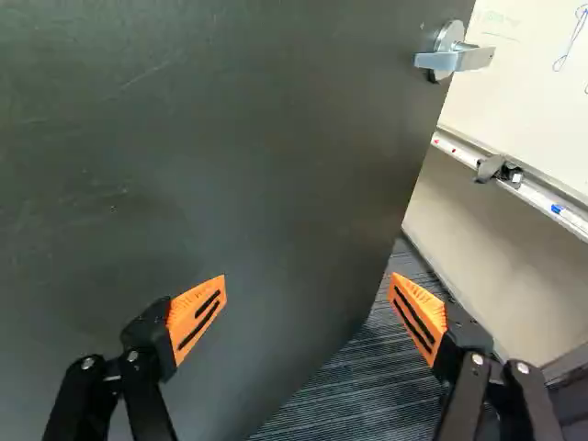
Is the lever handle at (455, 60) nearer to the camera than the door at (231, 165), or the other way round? The door is closest.
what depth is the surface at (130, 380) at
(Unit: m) 0.09 m, roughly.
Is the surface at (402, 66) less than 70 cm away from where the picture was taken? yes
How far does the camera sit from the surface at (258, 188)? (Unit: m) It's 0.28 m away.
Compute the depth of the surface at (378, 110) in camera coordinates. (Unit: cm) That's 34 cm.
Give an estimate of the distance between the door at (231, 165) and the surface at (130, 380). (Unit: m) Straight line: 0.20 m.
